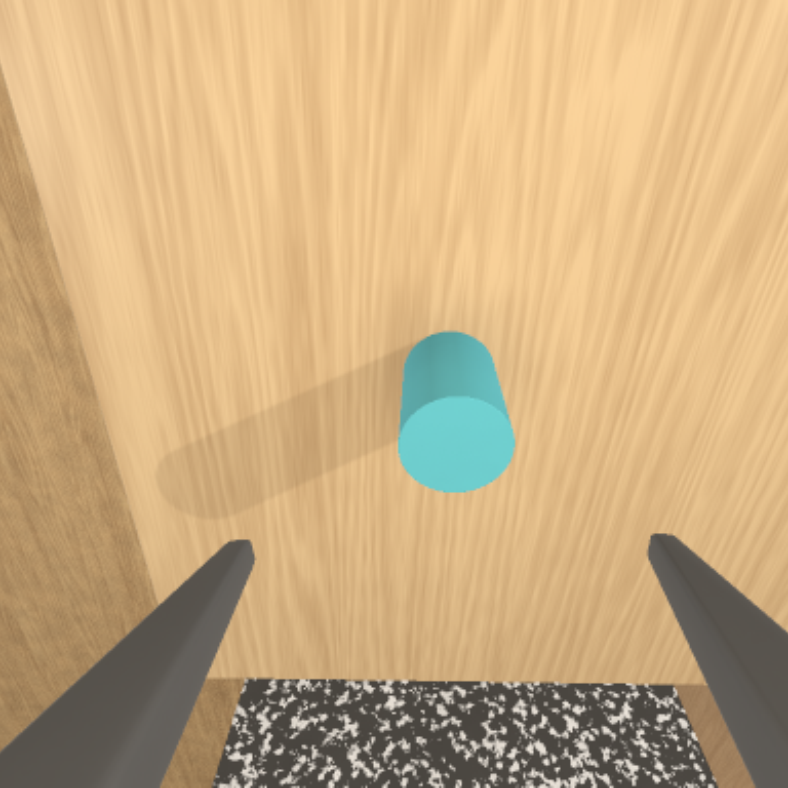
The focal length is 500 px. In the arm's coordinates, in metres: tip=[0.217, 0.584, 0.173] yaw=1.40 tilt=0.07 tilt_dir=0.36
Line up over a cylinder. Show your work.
Cylinder: pixel (452, 415)
Where the gripper would land: (433, 284)
Gap right in the picture: about 0.006 m
Gap up in the picture: about -0.034 m
Picture right, in the arm's axes = (cos(yaw), sin(yaw)) = (cos(1.40), sin(1.40)) = (0.170, 0.985)
Picture up, in the arm's axes = (-sin(yaw), cos(yaw)) = (-0.985, 0.170)
Move = gap right * picture right + gap up * picture up = 0.006 * (0.170, 0.985) + (-0.034) * (-0.985, 0.170) = (0.035, 0.000) m
Target = tip + move = (0.217, 0.584) + (0.035, 0.000) = (0.252, 0.584) m
Distance to move = sqrt(0.035^2 + 0.000^2) = 0.035 m
Lined up before the move (within 0.02 m)? 0.035 >= 0.02, so no
